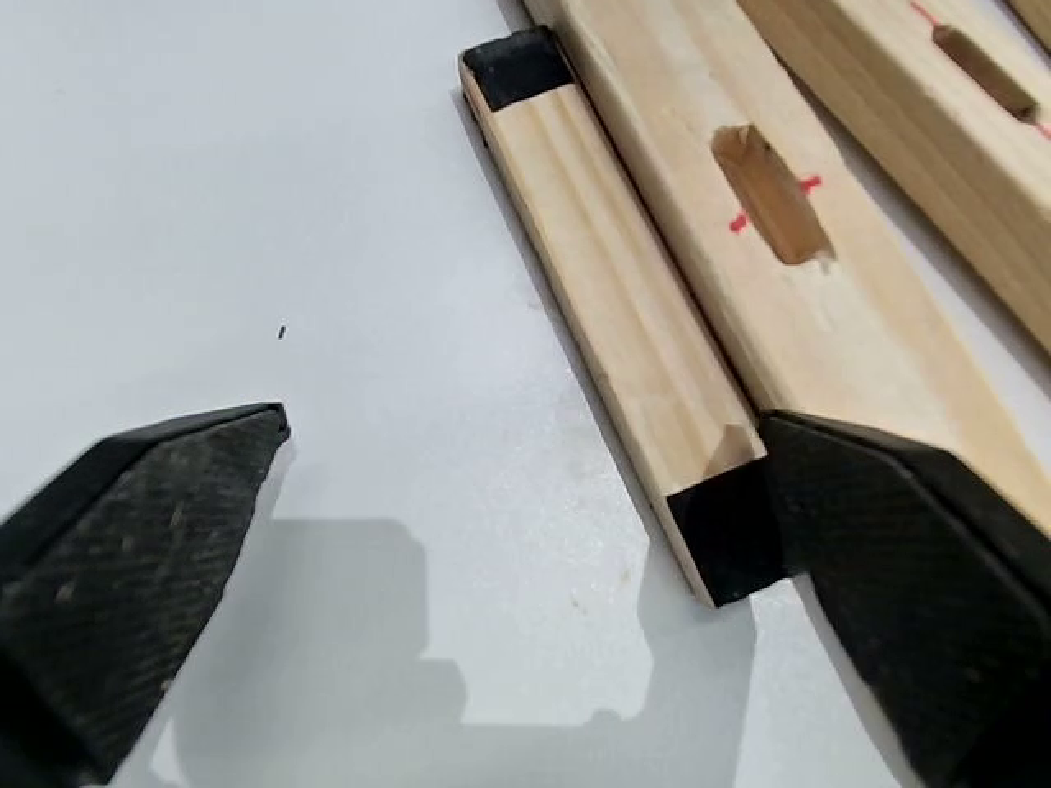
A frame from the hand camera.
the black-tipped crossbar_width (cm): 3
length of the black-tipped crossbar (cm): 14
